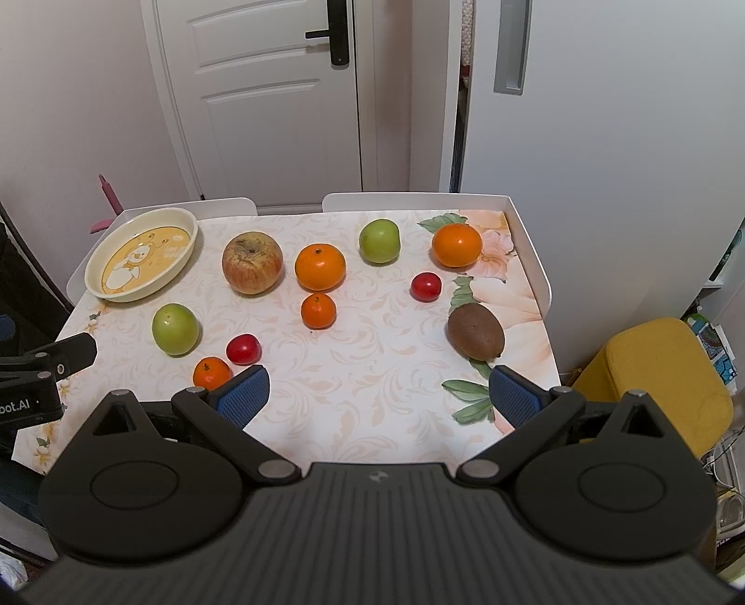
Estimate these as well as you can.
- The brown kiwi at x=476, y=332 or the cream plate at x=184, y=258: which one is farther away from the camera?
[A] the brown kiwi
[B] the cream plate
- [B] the cream plate
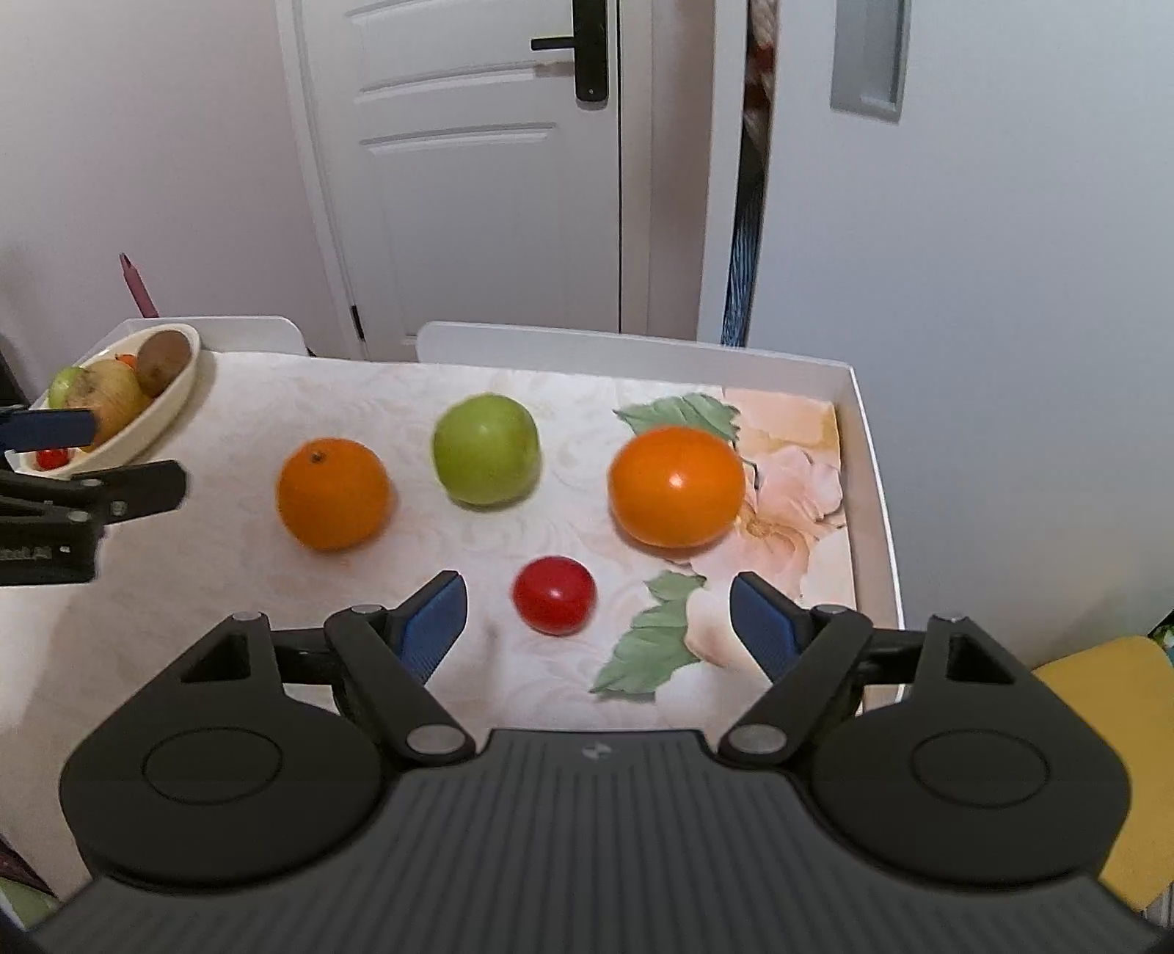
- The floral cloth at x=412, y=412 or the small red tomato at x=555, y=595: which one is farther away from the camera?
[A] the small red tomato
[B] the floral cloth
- [B] the floral cloth
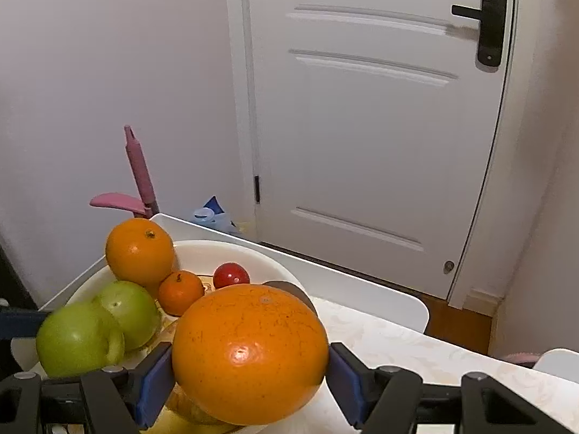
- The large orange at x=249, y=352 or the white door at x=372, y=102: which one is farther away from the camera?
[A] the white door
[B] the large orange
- [A] the white door
